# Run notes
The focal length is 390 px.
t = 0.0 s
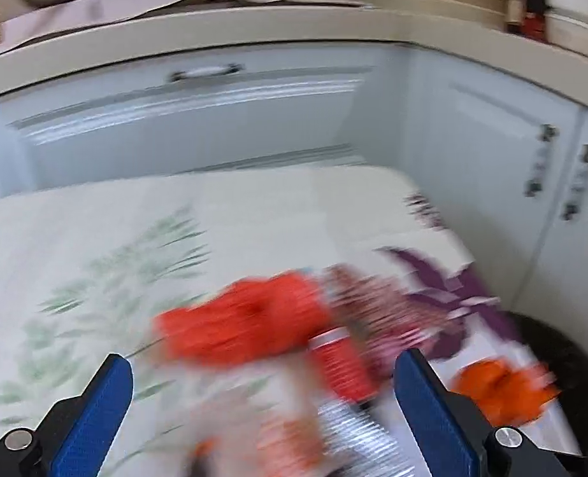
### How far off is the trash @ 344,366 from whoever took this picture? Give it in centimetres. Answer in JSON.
{"answer_cm": 19.8}

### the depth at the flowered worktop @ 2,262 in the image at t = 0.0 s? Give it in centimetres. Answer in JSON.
{"answer_cm": 29.8}

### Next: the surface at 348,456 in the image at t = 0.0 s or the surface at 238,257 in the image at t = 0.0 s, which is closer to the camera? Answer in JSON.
{"answer": "surface at 348,456 in the image at t = 0.0 s"}

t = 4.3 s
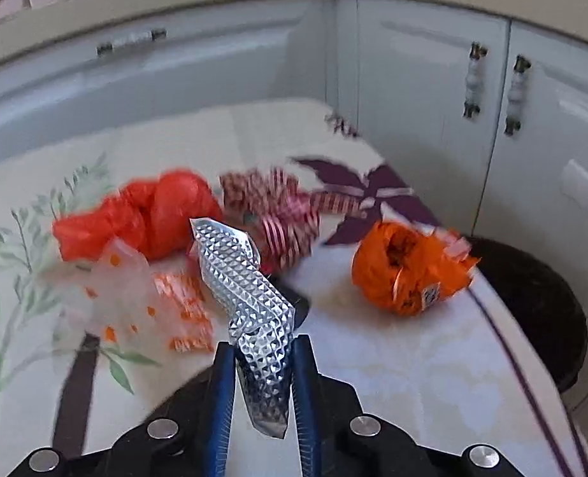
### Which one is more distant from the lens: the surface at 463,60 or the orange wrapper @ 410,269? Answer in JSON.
{"answer": "surface at 463,60"}

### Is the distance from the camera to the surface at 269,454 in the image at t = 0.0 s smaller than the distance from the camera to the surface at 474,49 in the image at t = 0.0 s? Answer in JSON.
{"answer": true}

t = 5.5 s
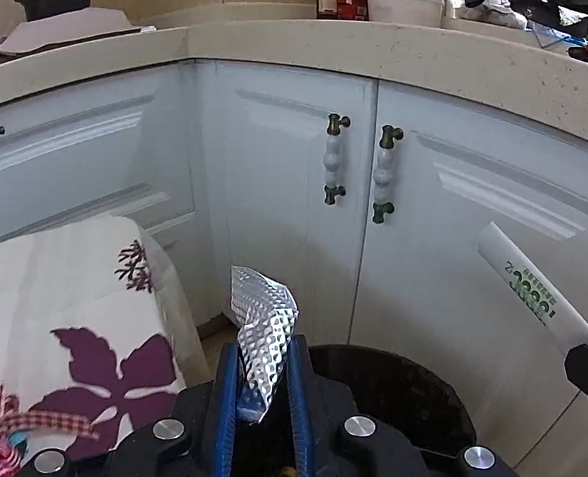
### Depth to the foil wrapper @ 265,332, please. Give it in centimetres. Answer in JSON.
{"answer_cm": 12.0}

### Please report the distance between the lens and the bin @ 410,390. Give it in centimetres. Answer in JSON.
{"answer_cm": 43.2}

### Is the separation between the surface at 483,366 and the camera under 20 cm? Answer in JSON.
{"answer": false}

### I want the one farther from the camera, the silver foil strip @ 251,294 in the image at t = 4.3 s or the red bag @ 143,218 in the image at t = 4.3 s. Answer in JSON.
{"answer": "red bag"}

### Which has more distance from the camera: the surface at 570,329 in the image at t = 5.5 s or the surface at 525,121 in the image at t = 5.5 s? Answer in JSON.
{"answer": "surface at 525,121 in the image at t = 5.5 s"}

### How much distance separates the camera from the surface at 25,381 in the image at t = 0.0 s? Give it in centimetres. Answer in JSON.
{"answer_cm": 19.7}

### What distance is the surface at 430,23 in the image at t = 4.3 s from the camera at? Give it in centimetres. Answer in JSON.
{"answer_cm": 53.9}

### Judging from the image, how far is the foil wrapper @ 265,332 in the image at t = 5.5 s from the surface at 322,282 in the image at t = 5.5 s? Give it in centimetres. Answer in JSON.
{"answer_cm": 50.6}

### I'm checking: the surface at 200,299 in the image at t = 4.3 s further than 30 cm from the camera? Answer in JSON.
{"answer": false}

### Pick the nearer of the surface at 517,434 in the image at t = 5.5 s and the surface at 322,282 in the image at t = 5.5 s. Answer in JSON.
{"answer": "surface at 517,434 in the image at t = 5.5 s"}

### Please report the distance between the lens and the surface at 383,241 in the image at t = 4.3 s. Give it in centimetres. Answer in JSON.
{"answer_cm": 17.0}

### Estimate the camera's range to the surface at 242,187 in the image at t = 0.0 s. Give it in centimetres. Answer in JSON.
{"answer_cm": 40.8}

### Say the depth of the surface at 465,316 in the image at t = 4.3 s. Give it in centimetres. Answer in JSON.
{"answer_cm": 17.9}

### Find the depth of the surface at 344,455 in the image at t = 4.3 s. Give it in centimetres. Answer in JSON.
{"answer_cm": 7.1}

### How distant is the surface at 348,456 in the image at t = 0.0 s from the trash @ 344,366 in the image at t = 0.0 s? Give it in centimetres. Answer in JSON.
{"answer_cm": 5.1}

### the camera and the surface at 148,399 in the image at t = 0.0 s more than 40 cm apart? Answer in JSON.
{"answer": false}

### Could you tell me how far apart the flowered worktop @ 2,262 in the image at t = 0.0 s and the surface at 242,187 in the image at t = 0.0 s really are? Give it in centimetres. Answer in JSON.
{"answer_cm": 26.0}

